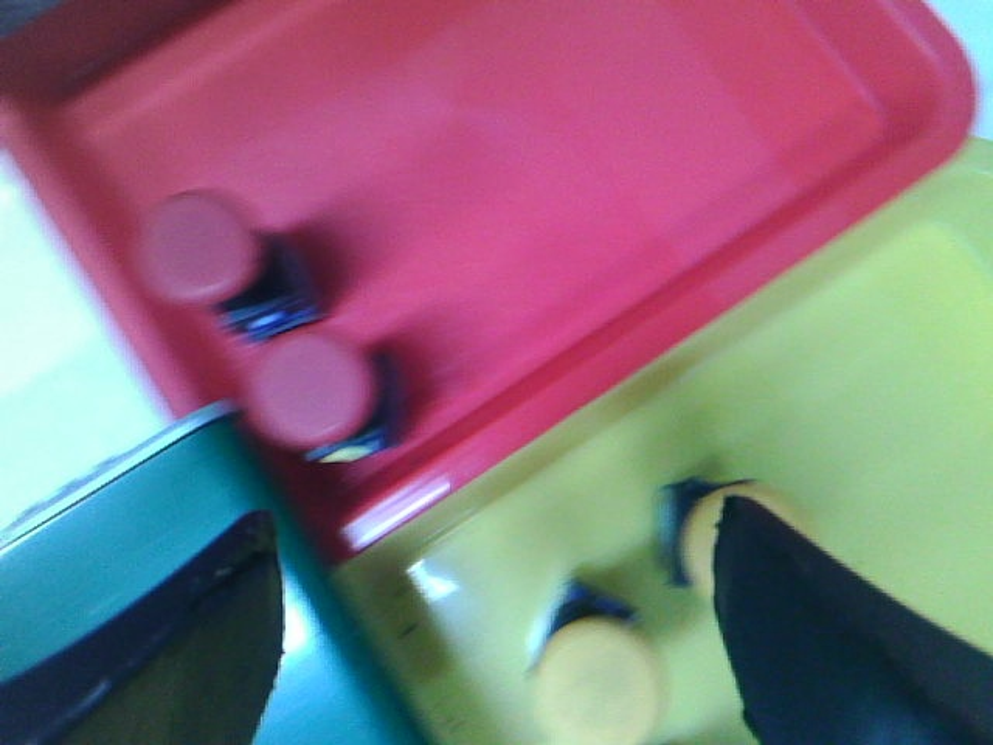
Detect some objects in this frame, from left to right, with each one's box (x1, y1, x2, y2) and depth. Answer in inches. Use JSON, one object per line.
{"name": "red tray", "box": [0, 0, 973, 556], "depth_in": 12.8}
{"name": "yellow tray", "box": [337, 141, 993, 745], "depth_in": 12.1}

